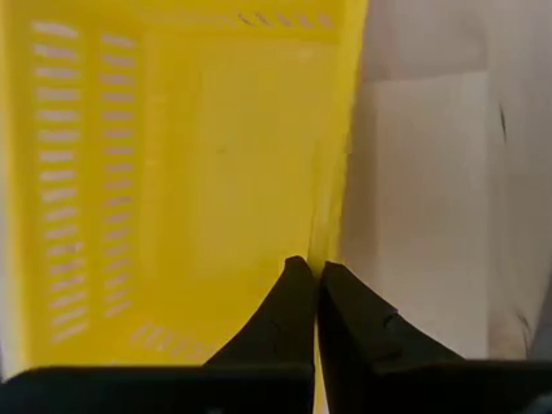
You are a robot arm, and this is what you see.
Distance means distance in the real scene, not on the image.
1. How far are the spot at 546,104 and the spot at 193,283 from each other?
15cm
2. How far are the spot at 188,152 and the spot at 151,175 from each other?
2cm
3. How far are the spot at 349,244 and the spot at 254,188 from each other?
4cm
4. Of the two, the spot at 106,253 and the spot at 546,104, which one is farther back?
The spot at 106,253
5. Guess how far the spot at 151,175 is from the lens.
18cm
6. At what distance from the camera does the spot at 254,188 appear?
17cm
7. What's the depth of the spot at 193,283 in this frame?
18cm
